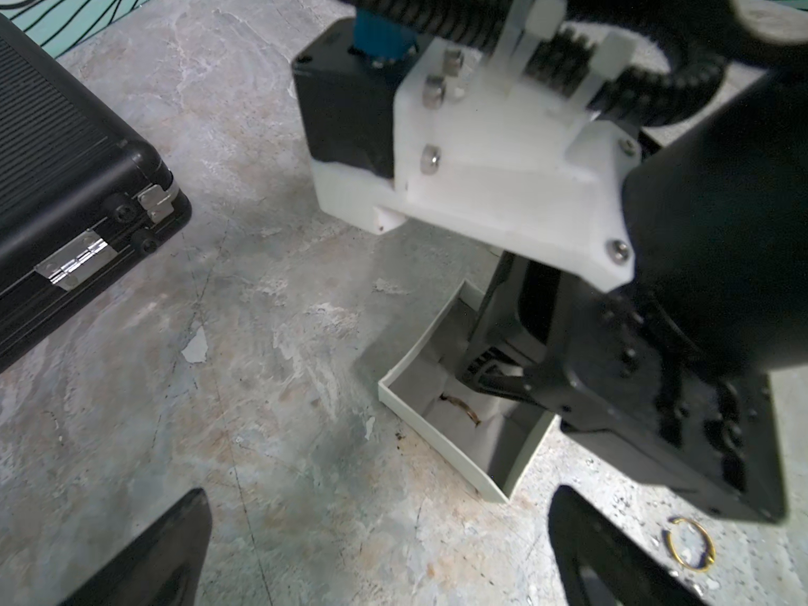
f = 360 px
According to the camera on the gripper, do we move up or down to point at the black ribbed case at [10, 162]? up
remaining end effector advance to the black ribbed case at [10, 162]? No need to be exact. 14 centimetres
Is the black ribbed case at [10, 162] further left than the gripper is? yes
